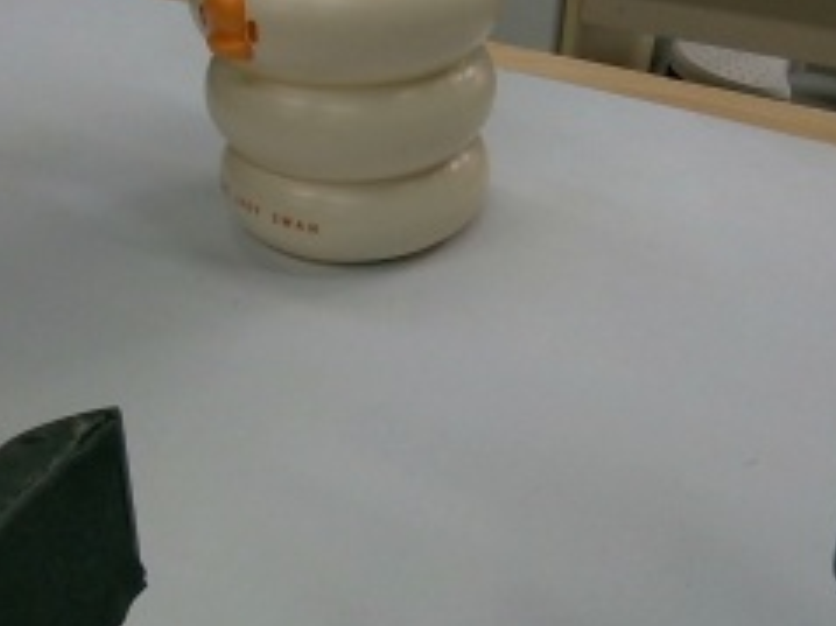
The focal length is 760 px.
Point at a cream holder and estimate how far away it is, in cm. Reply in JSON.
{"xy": [355, 103], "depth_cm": 23.8}
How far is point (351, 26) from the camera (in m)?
0.22
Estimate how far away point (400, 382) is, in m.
0.23
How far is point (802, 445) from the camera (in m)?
0.21
